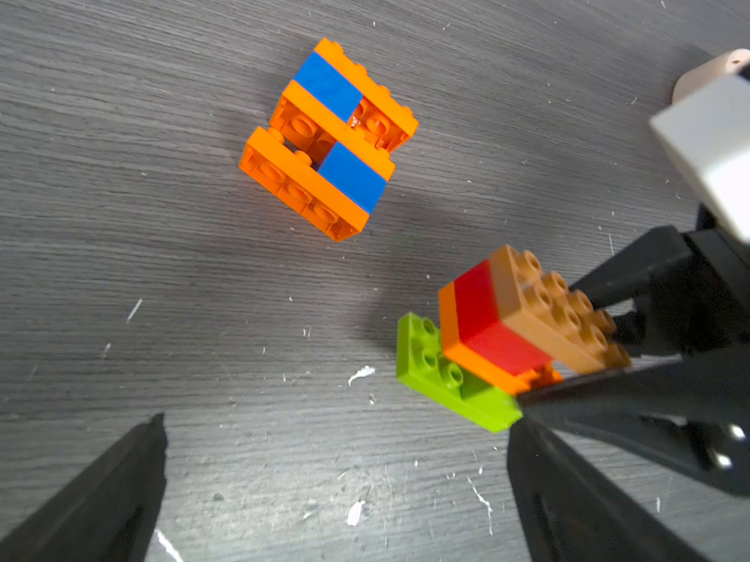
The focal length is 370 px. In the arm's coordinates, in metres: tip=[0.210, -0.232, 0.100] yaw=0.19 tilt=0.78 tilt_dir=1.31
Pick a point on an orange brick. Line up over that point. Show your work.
Orange brick: pixel (279, 168)
Spot straight below the gripper: (254, 392)
Gap right in the image ~ -0.001 m
Gap up in the image ~ 0.092 m
Image right, in the arm's axes = (cos(yaw), sin(yaw)) = (cos(0.19), sin(0.19)) = (0.982, 0.189)
Image up, in the arm's axes = (-sin(yaw), cos(yaw)) = (-0.189, 0.982)
Move = gap right * image right + gap up * image up = -0.001 * (0.982, 0.189) + 0.092 * (-0.189, 0.982) = (-0.018, 0.090) m
Target = tip + move = (0.210, -0.232) + (-0.018, 0.090) = (0.192, -0.142) m
Distance to move = sqrt((-0.018)**2 + 0.090**2) = 0.092 m
Lined up before moving (within 0.02 m)? 0.092 >= 0.02, so no
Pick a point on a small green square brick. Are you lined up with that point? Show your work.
Small green square brick: pixel (438, 378)
Spot straight below the gripper: (254, 392)
Gap right in the image ~ 0.071 m
Gap up in the image ~ 0.008 m
Image right, in the arm's axes = (cos(yaw), sin(yaw)) = (cos(0.19), sin(0.19)) = (0.982, 0.189)
Image up, in the arm's axes = (-sin(yaw), cos(yaw)) = (-0.189, 0.982)
Move = gap right * image right + gap up * image up = 0.071 * (0.982, 0.189) + 0.008 * (-0.189, 0.982) = (0.068, 0.021) m
Target = tip + move = (0.210, -0.232) + (0.068, 0.021) = (0.278, -0.211) m
Distance to move = sqrt(0.068**2 + 0.021**2) = 0.071 m
Lined up (within 0.02 m)? 0.071 >= 0.02, so no
